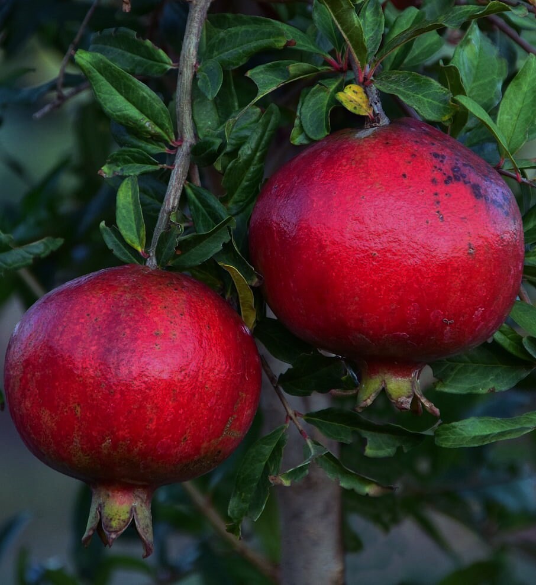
1. Is the camera closer to the green leaf @ (365, 429) than to the point at (129, 423)?
Nope
2. If you stretched a string from the ripe red pomegranate @ (389, 252) straight to the thin twig @ (228, 536), how long would it be (centimetres)? Roughly is fine.
28 cm
3. The pomegranate calyx @ (393, 386) is how far from the camera (centimetres)? Roughly is fine.
40 cm
4. Given the ripe red pomegranate @ (389, 252) and the thin twig @ (228, 536), return the one closer to the camera.
The ripe red pomegranate
5. Judge whether the point at (244, 172) lies more than 18 cm away from the camera.
Yep
